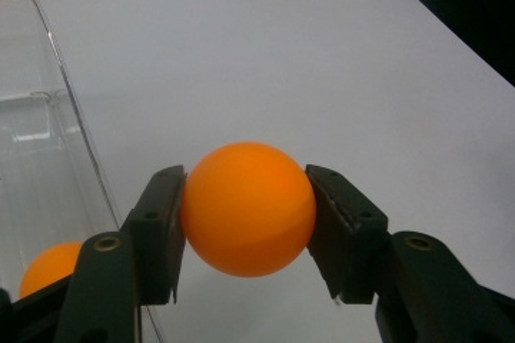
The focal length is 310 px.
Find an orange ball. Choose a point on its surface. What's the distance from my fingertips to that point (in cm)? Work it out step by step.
Where the fingertips would meet: at (242, 189), depth ≈ 11.2 cm
Orange ball: at (249, 199), depth ≈ 7.0 cm
Ahead = object depth - fingertip depth = 7.0 - 11.2 = -4.2 cm
Right of the fingertips ≈ -0.3 cm
Down from the fingertips ≈ 0.0 cm
Total distance = sqrt(ahead^2 + right^2 + down^2) = sqrt((-4.2)^2 + (-0.3)^2 + 0.0^2) = 4.2 cm
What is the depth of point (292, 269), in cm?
20.4
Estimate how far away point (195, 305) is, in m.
0.177
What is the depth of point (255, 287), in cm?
19.1
